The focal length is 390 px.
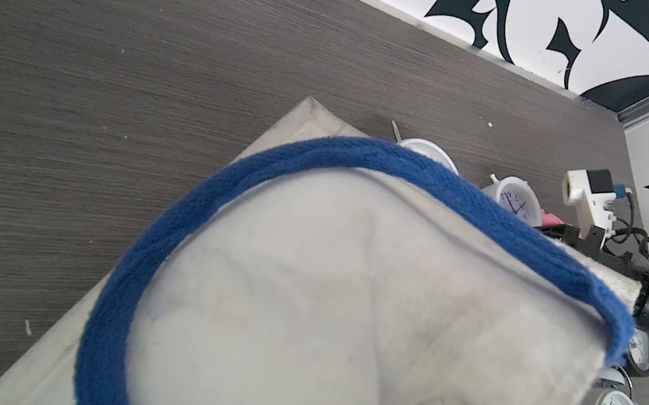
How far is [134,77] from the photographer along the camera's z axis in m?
0.37

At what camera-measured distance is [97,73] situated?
14.22 inches

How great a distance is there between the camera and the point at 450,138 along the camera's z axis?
1.664 ft

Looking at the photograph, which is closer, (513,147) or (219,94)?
(219,94)

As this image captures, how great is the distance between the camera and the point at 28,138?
328 mm

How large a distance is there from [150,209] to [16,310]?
102mm

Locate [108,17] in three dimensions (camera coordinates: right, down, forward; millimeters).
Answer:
(-177, -144, 380)

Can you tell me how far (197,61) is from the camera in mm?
399

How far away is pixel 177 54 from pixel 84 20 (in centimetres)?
6.7

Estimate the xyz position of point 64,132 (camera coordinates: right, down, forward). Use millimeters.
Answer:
(-191, -47, 338)

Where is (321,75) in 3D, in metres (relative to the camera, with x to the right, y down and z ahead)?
(0.001, -0.131, 0.453)

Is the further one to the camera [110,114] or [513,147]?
[513,147]

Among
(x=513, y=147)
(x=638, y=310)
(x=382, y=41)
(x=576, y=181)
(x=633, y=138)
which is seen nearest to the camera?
(x=638, y=310)

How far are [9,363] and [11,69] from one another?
19.7 cm

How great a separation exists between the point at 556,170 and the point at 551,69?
18.7cm

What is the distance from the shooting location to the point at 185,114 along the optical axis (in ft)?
1.24

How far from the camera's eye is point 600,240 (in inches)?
13.64

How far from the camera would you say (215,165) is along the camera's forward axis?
14.71 inches

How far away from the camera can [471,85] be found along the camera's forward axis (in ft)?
1.83

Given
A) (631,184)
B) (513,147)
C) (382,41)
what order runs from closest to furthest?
(382,41)
(513,147)
(631,184)

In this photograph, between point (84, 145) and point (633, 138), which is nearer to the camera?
point (84, 145)

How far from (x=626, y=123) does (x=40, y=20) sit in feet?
3.13

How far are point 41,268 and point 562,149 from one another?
0.69 meters
